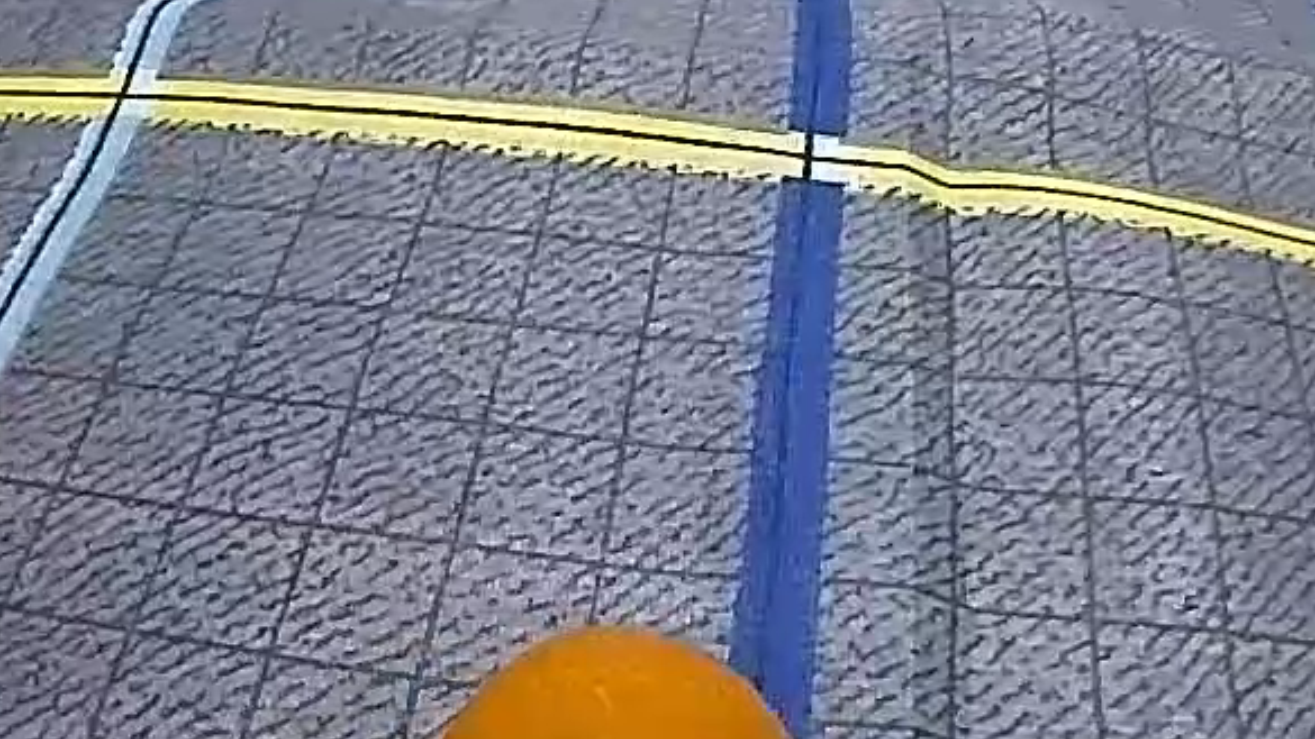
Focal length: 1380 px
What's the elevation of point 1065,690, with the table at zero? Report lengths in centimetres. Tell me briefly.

Its height is 0.0 cm.

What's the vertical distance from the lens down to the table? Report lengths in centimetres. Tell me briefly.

The camera is at 12.2 cm.

